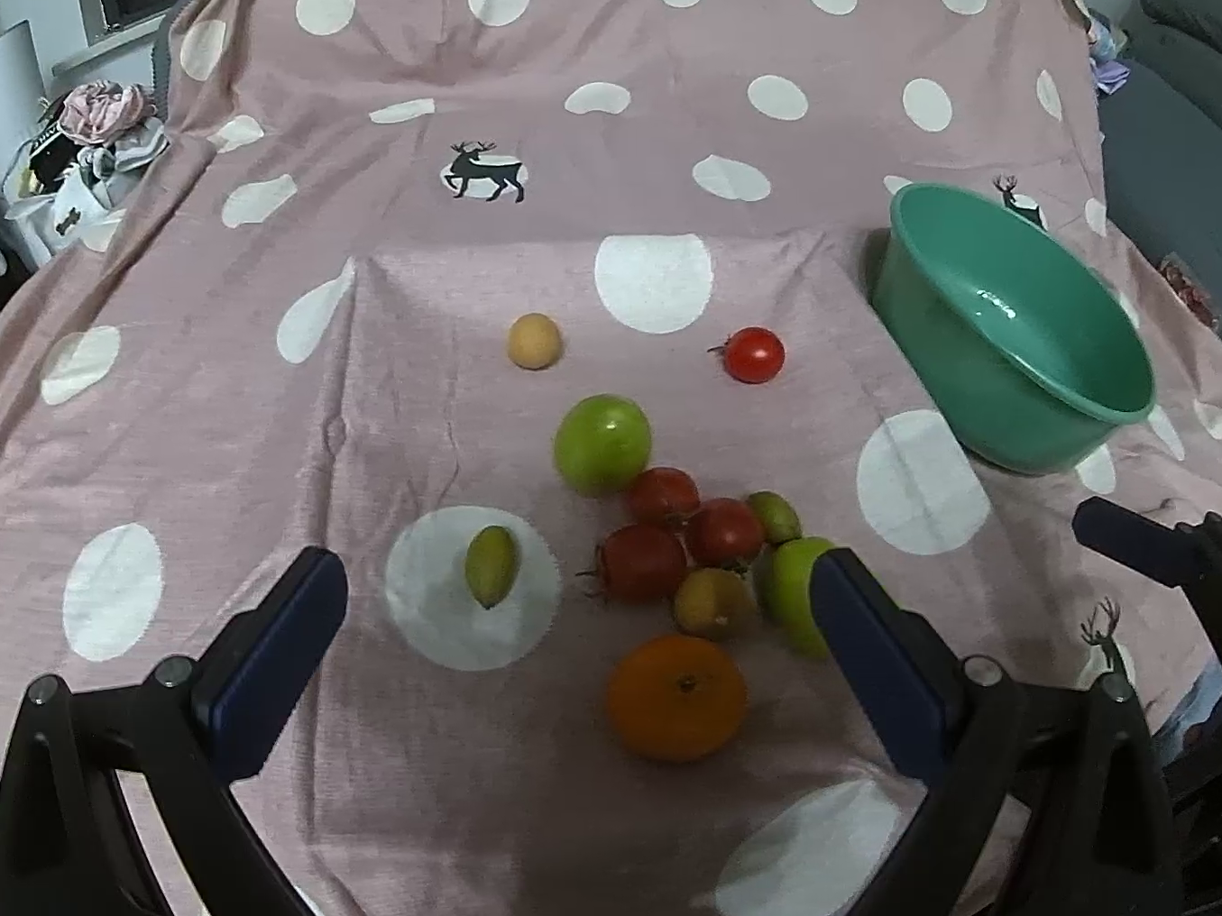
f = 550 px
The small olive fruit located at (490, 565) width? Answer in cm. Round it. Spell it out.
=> two centimetres
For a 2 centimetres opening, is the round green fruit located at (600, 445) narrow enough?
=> nope
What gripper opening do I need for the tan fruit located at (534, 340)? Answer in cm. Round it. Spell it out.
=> three centimetres
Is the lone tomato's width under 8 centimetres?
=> yep
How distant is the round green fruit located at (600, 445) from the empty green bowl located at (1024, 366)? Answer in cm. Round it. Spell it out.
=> nineteen centimetres
